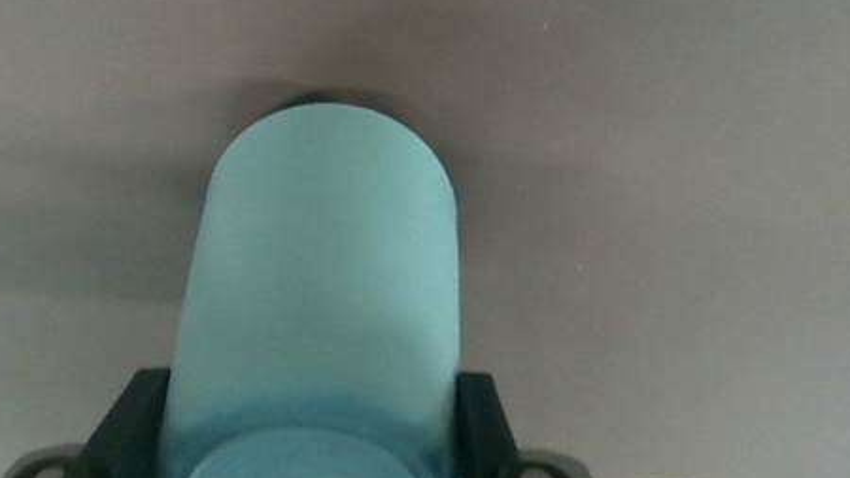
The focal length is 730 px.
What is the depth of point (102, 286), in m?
0.236
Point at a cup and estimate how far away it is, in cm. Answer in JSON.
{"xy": [306, 450], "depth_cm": 12.5}
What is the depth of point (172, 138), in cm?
20.9
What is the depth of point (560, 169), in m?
0.210
